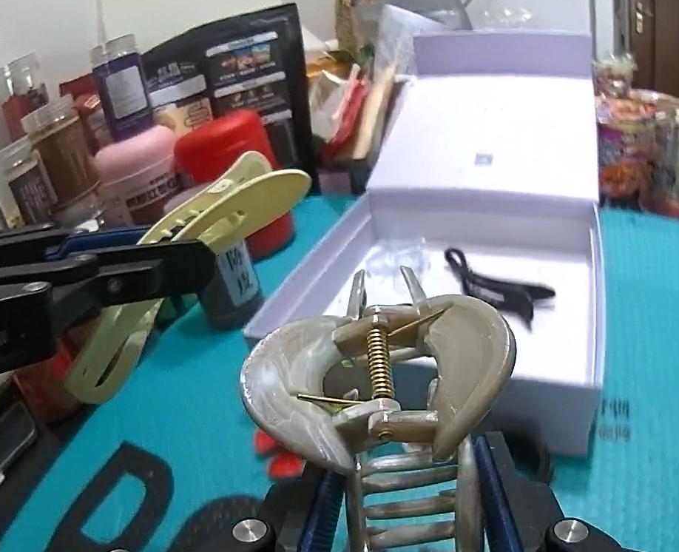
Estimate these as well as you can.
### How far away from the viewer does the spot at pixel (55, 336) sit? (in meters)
0.102 meters

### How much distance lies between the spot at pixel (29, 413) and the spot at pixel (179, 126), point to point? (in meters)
0.357 meters

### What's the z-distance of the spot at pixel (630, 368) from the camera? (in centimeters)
26.1 centimeters

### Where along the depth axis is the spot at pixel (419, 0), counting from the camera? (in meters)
0.612 meters

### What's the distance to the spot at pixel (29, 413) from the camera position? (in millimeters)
356 millimeters

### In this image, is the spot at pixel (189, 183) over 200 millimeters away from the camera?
yes

